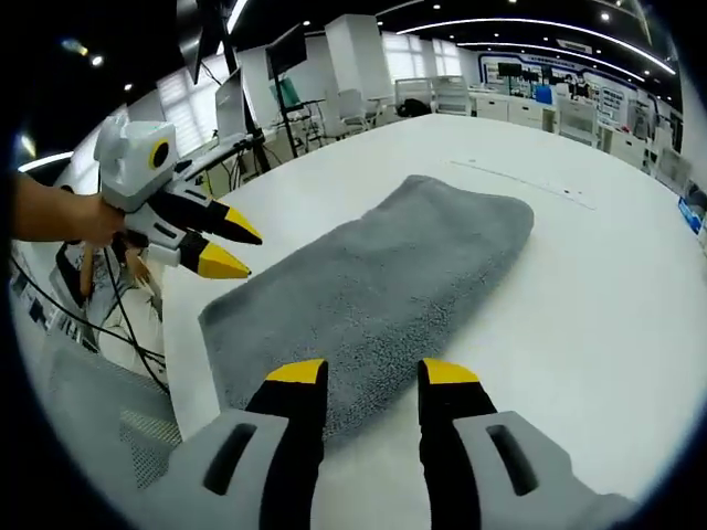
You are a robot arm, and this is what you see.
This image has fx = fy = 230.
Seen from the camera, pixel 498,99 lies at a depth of 179.5 cm.
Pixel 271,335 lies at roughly 17.7 cm from the camera.
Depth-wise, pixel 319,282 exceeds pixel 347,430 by 9.7 cm.
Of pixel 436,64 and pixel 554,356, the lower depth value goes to pixel 554,356.
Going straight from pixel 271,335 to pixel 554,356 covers 23.0 cm.
